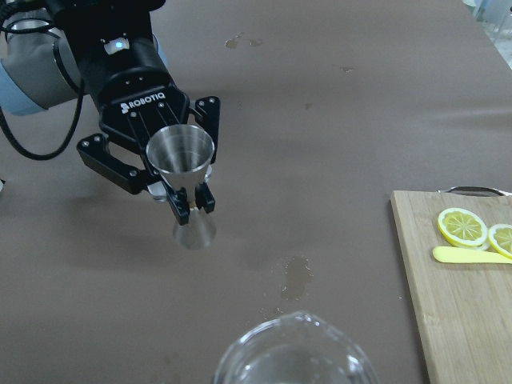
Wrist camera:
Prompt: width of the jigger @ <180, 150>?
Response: roughly 1.9 inches

